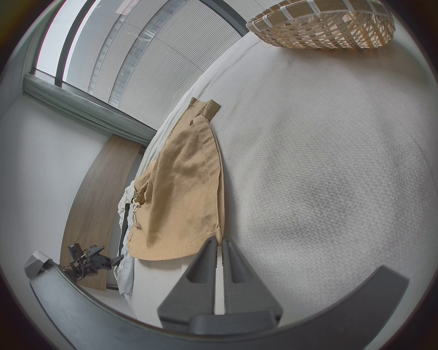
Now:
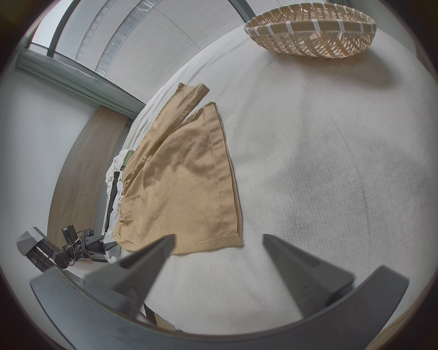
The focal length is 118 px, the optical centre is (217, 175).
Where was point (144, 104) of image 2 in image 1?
[155, 130]
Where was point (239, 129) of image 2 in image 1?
[272, 167]
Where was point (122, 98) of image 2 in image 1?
[133, 126]
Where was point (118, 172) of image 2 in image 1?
[129, 204]
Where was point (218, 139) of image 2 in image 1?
moved
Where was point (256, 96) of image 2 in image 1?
[287, 109]
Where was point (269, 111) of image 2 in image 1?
[320, 133]
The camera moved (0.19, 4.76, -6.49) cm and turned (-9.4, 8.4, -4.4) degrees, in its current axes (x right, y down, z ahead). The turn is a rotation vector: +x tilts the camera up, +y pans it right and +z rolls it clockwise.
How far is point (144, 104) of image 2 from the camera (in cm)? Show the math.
Same point in image 1: (155, 130)
Lens distortion: too large to triangulate
Depth by eye ≈ 108.4 cm
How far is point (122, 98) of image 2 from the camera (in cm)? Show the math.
Same point in image 1: (133, 126)
Lens distortion: too large to triangulate
Depth by eye ≈ 87.6 cm
